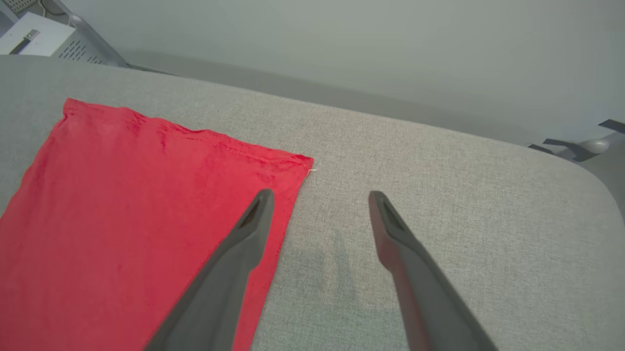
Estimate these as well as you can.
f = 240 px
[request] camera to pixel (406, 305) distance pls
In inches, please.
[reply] 2.7 inches.
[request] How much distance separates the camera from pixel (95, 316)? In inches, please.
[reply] 8.5 inches.
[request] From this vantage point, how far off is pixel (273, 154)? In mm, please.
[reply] 279 millimeters.
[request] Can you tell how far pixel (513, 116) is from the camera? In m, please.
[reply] 0.409 meters.
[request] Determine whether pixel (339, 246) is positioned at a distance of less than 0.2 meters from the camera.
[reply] No.
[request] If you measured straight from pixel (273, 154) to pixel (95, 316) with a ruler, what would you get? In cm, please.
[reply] 23.3 centimeters.
